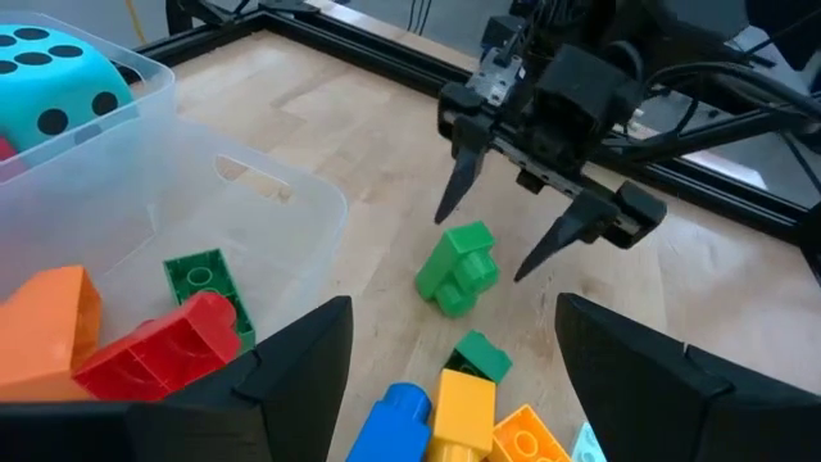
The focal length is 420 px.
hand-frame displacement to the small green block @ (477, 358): 27 mm to the right, 95 mm down, 107 mm forward
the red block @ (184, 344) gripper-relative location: 118 mm to the left, 58 mm down, 67 mm forward
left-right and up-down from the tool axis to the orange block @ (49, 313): 187 mm to the left, 48 mm down
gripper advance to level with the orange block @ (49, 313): 77 mm
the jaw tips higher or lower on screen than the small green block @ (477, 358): higher
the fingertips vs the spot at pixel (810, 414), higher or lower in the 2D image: higher
